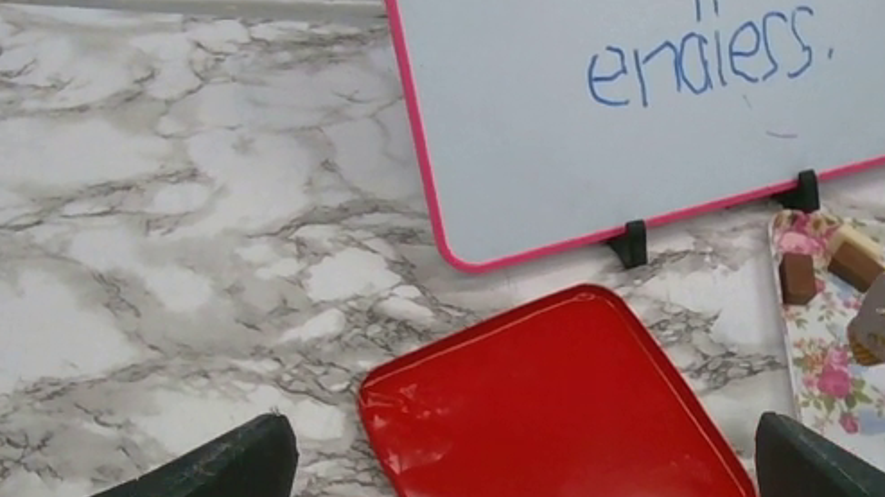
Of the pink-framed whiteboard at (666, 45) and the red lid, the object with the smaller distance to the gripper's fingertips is the red lid.
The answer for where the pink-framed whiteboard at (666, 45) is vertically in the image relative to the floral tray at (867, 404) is up.
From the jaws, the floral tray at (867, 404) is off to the right as seen in the photo.
